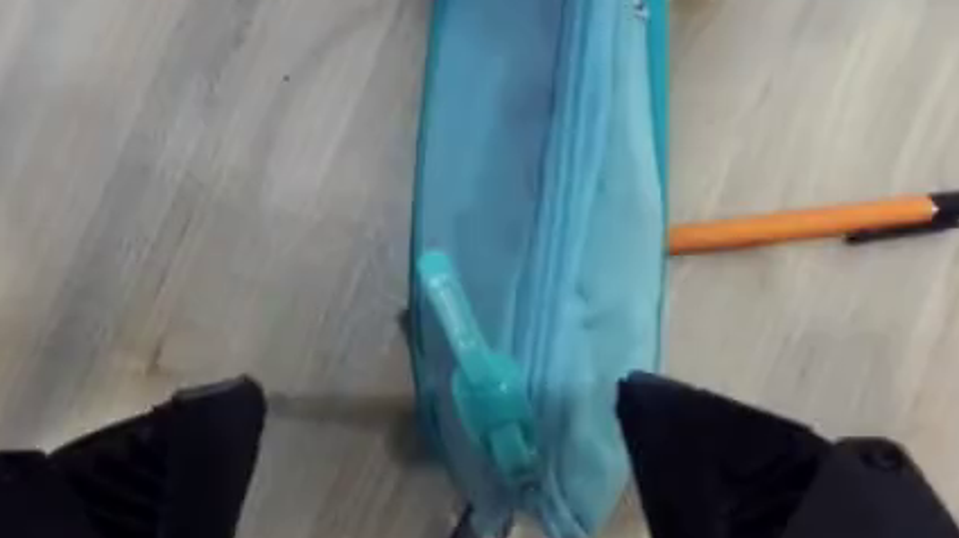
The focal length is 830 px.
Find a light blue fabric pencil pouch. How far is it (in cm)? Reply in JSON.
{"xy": [539, 285], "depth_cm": 21.2}
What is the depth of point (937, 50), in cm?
32.1
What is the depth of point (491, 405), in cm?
20.6
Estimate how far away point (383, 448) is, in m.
0.30
